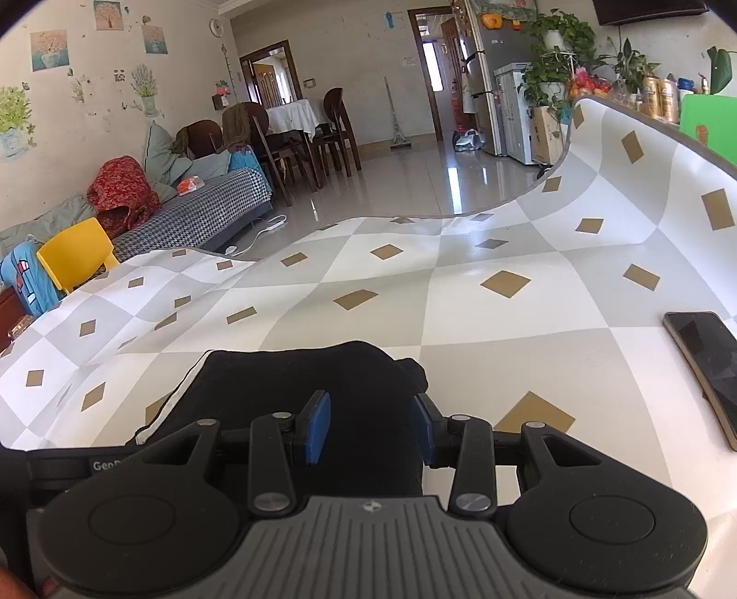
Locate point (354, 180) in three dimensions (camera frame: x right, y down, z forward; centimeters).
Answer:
(-14.0, -120.4, 279.6)

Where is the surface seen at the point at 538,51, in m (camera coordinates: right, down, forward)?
(1.058, -1.690, 1.464)

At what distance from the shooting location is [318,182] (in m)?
2.64

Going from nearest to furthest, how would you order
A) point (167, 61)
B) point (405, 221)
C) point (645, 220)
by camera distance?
point (645, 220)
point (405, 221)
point (167, 61)

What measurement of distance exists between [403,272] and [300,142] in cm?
235.7

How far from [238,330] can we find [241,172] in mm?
1881

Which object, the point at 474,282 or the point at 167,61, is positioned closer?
the point at 474,282

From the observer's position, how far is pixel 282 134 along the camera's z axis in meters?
2.25

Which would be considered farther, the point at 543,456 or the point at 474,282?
the point at 474,282

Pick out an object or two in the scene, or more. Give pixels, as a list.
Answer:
- dark phone (710, 364)

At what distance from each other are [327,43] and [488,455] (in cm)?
510.5

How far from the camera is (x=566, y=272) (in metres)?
0.34

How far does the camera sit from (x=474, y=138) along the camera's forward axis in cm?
302.1

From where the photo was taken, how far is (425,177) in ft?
8.03

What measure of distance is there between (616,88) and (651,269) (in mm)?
1489

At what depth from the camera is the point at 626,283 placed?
11.81 inches

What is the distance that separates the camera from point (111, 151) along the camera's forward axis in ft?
4.80

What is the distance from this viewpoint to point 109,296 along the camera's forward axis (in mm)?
676
